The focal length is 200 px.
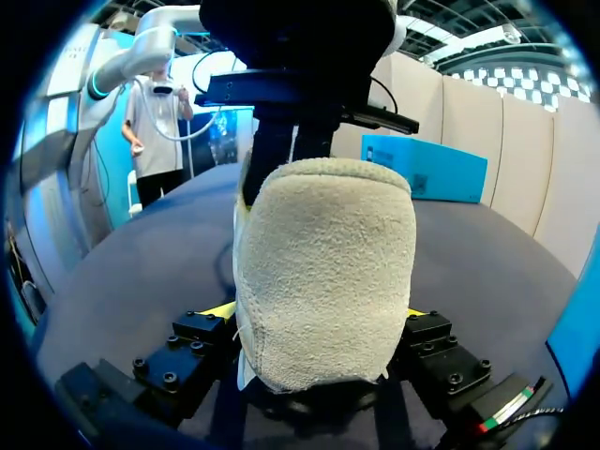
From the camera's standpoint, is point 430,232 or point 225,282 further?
point 430,232

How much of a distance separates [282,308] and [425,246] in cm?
24.4

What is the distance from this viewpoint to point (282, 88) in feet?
0.266

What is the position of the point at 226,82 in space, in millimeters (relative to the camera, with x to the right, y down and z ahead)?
(-48, -82, 78)

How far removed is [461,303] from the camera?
143mm

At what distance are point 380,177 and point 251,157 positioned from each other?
78 mm

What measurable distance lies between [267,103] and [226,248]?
187 mm

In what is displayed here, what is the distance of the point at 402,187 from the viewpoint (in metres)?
0.063

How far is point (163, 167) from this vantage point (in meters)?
0.910

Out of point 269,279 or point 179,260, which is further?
point 179,260

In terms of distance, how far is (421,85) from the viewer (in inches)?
55.24

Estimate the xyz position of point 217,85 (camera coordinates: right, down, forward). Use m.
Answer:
(-0.054, -0.082, 0.079)

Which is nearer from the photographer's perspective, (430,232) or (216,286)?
(216,286)

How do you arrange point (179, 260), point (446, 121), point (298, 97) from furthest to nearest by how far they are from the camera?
1. point (446, 121)
2. point (179, 260)
3. point (298, 97)

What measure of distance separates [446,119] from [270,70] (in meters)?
2.477

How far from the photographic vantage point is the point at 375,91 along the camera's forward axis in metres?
1.458

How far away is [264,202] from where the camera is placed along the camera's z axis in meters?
0.061

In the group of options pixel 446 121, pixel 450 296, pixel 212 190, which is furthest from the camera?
pixel 446 121

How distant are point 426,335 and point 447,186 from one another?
47.7cm

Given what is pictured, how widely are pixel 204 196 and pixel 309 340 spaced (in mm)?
470

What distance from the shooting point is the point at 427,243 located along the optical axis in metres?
0.246

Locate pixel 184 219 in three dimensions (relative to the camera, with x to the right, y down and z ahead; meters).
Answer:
(-0.235, -0.020, 0.306)

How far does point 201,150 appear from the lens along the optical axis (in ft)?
5.613
